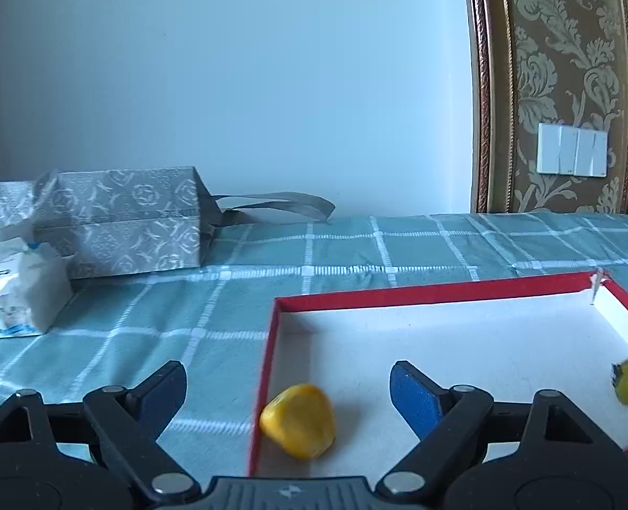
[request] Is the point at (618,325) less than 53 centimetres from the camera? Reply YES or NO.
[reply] YES
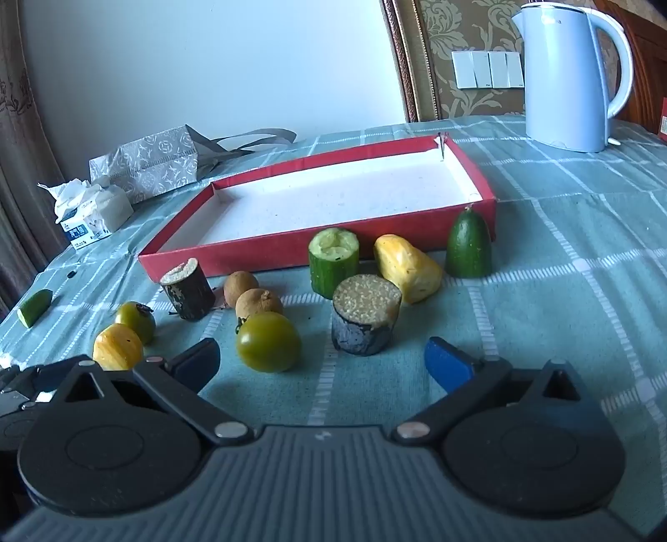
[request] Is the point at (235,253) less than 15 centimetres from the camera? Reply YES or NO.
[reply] NO
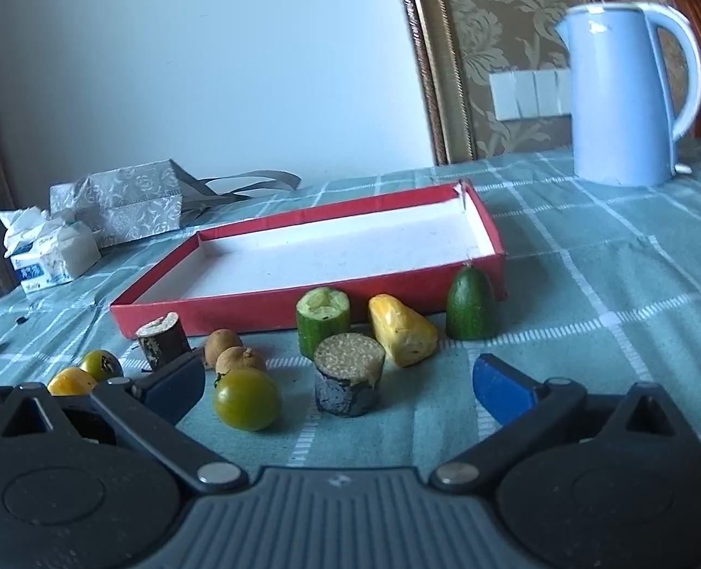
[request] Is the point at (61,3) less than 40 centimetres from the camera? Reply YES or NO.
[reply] NO
